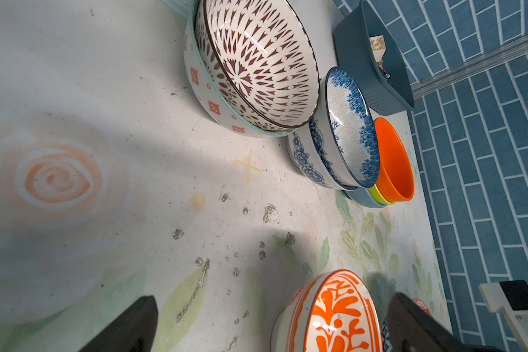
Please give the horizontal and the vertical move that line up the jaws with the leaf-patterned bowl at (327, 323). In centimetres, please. right 5.5 cm / down 14.6 cm
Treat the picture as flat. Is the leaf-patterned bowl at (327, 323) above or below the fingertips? below
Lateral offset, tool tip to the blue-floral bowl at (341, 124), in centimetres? right 8.9 cm
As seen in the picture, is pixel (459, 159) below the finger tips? no
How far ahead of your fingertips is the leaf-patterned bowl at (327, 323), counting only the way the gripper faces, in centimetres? 7.8 cm
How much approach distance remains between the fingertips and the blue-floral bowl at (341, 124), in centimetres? 22.8 cm
